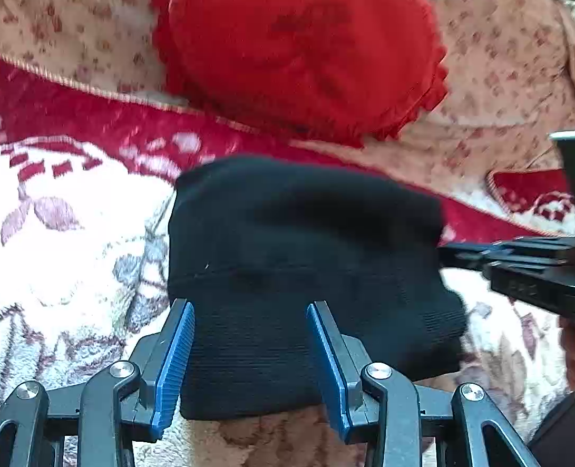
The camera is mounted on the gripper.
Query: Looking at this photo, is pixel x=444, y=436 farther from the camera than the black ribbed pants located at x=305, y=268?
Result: No
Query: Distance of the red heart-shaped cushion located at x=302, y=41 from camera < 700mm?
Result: Yes
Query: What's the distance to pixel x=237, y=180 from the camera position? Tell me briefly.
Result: Looks like 197mm.
